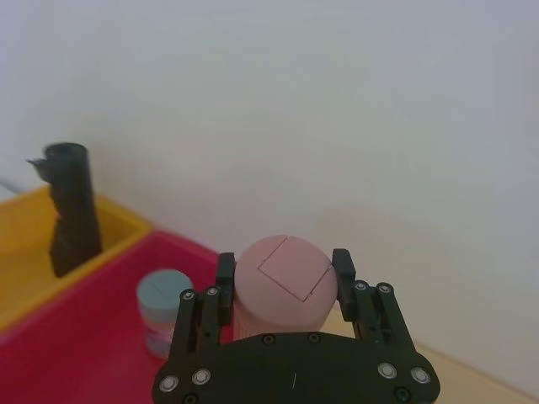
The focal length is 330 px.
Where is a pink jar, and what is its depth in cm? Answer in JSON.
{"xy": [282, 290], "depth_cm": 15.5}
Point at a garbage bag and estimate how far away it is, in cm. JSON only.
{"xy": [72, 215], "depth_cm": 35.7}
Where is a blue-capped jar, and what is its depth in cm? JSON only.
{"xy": [164, 307], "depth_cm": 29.1}
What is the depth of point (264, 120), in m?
0.290
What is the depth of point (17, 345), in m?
0.268
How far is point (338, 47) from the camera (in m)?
0.232
